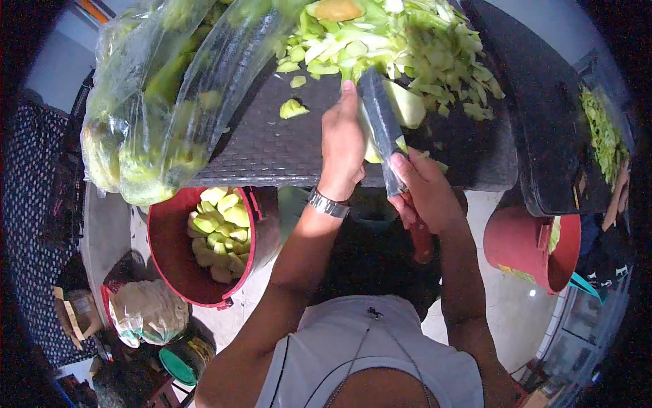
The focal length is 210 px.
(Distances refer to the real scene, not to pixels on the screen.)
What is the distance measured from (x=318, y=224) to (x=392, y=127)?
0.550 feet

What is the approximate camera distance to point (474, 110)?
1.007 feet

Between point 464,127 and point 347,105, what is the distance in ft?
0.806

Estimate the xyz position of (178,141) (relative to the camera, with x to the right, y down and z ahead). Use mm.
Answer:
(-202, -84, 229)

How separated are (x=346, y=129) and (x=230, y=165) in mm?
221

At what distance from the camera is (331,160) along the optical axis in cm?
25.1

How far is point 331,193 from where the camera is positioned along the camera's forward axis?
0.264 meters

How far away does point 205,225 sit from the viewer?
2.319 feet

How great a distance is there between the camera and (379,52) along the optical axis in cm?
29.9

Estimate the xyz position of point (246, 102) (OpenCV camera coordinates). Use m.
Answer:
(-0.147, -0.187, 0.342)

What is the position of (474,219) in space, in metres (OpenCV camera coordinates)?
(0.867, 0.096, 0.984)

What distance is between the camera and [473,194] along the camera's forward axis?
3.255 feet

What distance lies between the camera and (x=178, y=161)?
9.56 inches

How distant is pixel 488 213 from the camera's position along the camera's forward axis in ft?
3.154

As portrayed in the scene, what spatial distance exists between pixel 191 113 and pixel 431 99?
39.1cm

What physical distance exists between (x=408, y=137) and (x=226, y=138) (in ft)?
1.048

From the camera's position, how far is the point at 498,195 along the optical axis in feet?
3.168

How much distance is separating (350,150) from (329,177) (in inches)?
1.66
